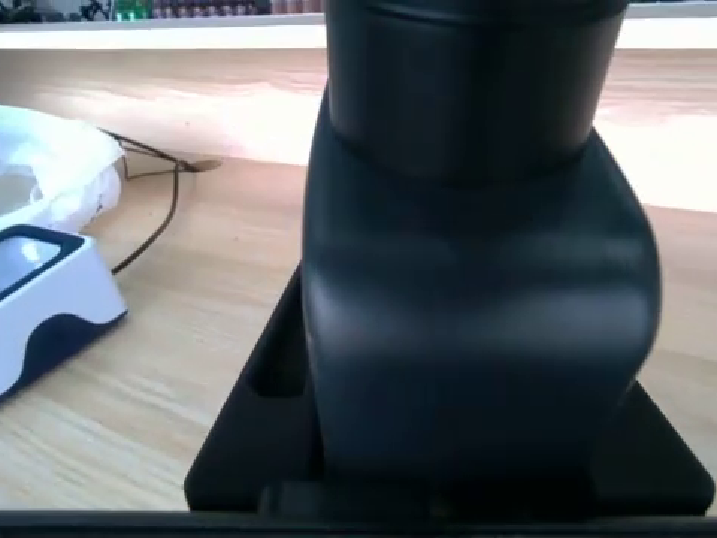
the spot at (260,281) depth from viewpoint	41.9 centimetres
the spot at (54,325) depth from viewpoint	33.9 centimetres
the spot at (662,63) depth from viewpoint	40.3 centimetres
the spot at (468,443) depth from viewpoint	6.3 centimetres
